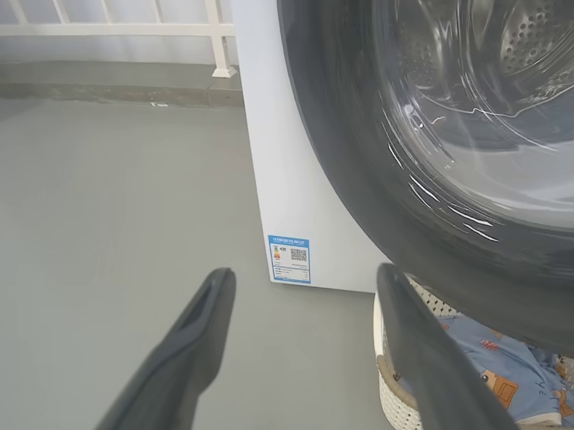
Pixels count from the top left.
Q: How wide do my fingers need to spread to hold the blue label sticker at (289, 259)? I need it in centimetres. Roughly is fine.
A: 7 centimetres
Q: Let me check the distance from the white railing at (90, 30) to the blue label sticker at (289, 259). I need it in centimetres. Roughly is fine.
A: 117 centimetres
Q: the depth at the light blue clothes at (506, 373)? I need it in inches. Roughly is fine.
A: 17 inches
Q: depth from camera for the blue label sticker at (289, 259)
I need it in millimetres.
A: 591 millimetres
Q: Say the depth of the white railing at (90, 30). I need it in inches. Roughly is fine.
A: 47 inches
